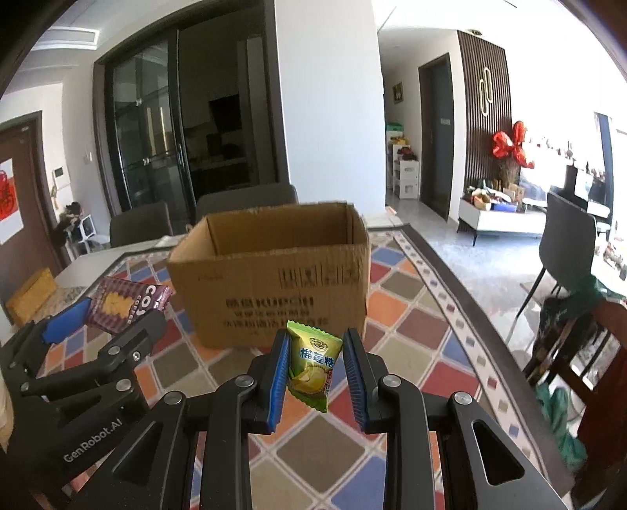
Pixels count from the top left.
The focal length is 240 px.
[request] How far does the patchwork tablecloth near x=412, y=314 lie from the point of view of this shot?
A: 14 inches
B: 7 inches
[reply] A
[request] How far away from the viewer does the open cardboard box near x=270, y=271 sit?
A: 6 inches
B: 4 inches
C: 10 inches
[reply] C
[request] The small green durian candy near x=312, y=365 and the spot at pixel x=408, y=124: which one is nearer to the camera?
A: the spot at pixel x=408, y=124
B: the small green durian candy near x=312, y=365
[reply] B
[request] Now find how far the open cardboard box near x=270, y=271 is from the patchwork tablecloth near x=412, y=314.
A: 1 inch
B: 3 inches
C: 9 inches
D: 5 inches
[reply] C
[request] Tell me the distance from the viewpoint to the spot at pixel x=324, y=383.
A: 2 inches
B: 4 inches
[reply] B
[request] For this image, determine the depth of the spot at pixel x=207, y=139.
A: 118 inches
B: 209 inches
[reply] A
